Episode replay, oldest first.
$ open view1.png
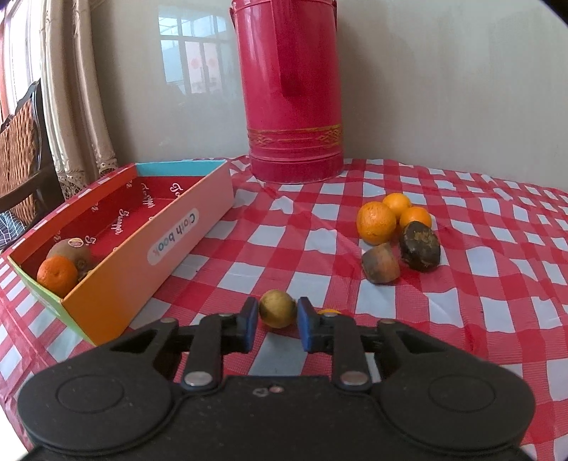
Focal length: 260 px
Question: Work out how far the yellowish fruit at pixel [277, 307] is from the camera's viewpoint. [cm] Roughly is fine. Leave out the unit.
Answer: 14

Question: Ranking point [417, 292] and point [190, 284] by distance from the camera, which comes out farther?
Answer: point [190, 284]

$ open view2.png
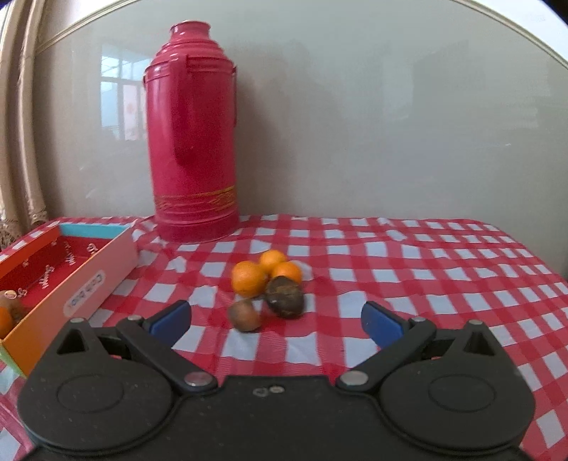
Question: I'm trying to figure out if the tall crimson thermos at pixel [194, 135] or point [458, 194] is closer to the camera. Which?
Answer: tall crimson thermos at pixel [194, 135]

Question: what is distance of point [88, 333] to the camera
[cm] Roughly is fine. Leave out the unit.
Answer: 7

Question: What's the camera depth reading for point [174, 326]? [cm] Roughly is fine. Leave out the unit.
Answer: 11

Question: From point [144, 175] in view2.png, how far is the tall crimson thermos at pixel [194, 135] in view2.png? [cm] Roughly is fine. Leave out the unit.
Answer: 25

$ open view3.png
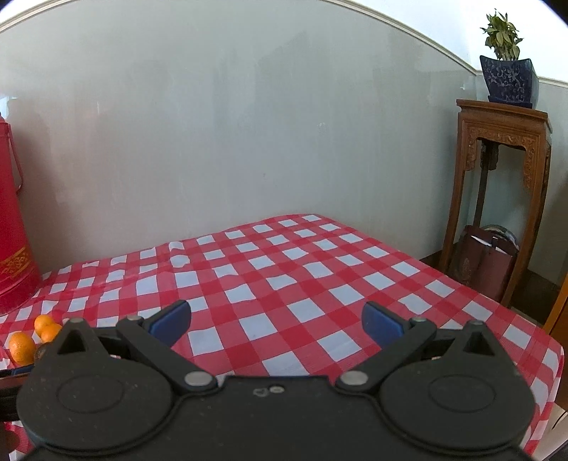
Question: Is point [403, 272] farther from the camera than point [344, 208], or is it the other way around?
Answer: point [344, 208]

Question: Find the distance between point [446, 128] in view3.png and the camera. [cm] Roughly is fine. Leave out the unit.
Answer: 72

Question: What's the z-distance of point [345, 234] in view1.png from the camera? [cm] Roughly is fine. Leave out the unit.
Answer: 25

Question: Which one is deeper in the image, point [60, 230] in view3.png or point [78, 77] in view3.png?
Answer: point [60, 230] in view3.png

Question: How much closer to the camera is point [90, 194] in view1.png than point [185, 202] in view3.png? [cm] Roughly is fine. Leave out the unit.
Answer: 19

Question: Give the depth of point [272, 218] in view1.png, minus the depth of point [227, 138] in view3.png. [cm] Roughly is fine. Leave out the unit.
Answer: -17

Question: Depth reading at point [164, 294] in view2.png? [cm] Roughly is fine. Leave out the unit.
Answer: 27

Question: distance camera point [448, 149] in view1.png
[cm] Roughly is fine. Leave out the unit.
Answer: 38

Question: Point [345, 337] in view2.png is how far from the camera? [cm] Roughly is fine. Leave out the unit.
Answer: 22

